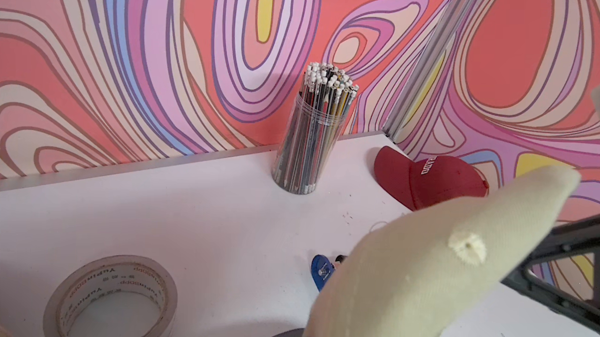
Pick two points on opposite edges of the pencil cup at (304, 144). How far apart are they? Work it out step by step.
True size ≈ 7.5 cm
Opposite edges: (283, 138), (329, 153)
Apparent size = √((329 - 283)² + (153 - 138)²) = 48 px
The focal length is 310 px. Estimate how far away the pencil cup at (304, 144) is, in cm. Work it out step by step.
Distance from the camera = focal length · true size / apparent size = 310 · 7.5 / 48 = 48.4 cm
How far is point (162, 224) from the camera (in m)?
0.407
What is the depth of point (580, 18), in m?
0.562
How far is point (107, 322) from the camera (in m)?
0.304
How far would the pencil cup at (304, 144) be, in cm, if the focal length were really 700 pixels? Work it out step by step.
Distance from the camera = focal length · true size / apparent size = 700 · 7.5 / 48 = 109.4 cm
